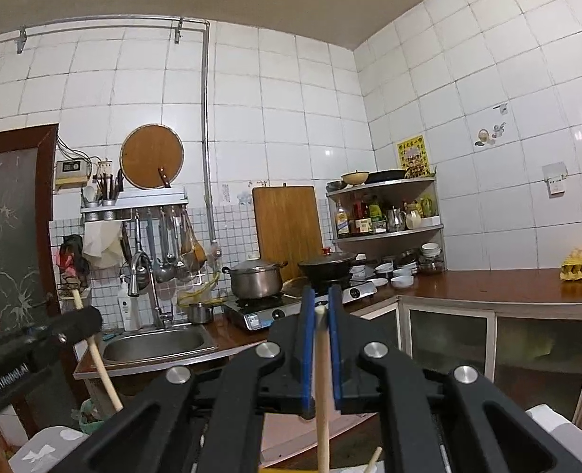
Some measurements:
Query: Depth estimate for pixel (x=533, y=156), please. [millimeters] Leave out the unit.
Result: 1126
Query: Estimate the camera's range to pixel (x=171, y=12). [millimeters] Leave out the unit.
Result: 1408
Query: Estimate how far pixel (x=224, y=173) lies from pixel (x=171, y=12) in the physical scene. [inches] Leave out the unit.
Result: 48.4
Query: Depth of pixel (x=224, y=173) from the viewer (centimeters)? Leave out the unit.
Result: 164.5
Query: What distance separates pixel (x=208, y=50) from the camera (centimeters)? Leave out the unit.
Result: 160.4
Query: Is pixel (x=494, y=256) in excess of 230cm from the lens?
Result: No
